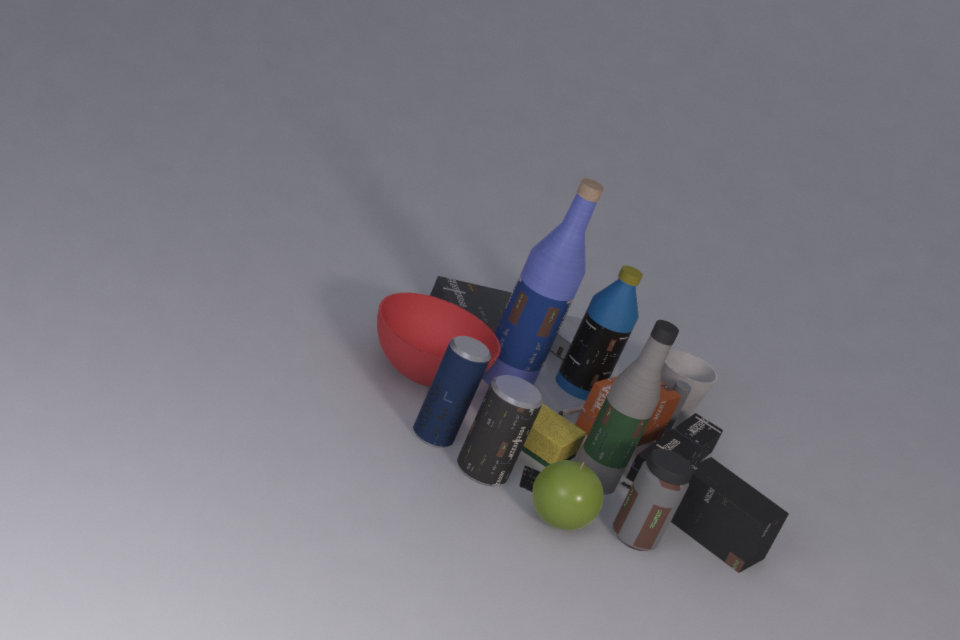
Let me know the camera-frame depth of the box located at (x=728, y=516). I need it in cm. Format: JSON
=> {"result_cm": 235}
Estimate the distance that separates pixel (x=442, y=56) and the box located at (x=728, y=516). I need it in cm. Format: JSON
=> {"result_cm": 147}
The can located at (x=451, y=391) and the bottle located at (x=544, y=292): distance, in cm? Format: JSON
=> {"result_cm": 23}
